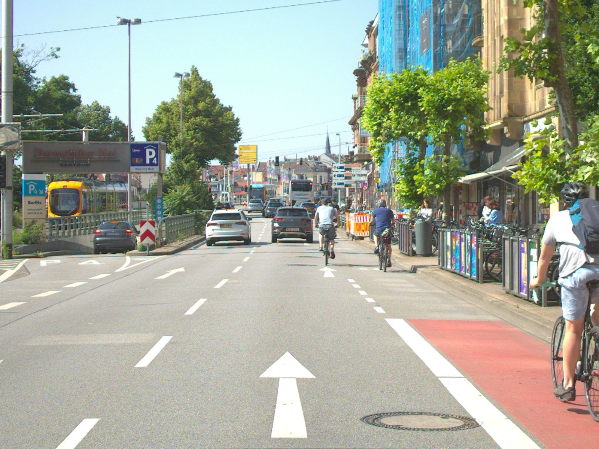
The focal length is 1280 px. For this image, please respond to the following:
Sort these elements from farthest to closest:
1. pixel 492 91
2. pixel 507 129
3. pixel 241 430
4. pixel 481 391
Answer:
pixel 507 129, pixel 492 91, pixel 481 391, pixel 241 430

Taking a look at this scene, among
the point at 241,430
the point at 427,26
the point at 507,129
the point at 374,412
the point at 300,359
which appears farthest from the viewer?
the point at 427,26

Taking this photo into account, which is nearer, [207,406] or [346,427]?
[346,427]

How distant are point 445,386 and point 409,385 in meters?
0.32

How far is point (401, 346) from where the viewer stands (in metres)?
14.8

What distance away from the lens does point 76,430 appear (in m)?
9.12

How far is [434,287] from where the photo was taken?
2664cm

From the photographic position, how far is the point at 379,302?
21545mm

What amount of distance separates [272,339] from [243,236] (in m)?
36.1

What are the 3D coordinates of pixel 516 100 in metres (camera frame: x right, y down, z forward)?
(7.36, -4.20, 43.48)

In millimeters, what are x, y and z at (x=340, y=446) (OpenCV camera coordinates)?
(268, 1458, 8469)

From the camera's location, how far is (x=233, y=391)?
36.1ft

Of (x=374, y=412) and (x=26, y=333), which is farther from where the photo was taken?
(x=26, y=333)

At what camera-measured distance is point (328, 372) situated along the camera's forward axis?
40.4 ft

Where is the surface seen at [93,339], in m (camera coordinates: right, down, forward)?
(-2.57, 1.42, 15.98)

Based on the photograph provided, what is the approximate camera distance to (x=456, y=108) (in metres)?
39.7

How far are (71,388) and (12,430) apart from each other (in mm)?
2122

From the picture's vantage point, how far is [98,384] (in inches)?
457

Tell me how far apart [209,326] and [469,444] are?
29.0 ft

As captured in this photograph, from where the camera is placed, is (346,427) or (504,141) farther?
(504,141)

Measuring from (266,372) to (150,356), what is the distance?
2.06m

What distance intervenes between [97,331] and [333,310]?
171 inches

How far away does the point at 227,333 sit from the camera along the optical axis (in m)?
16.1
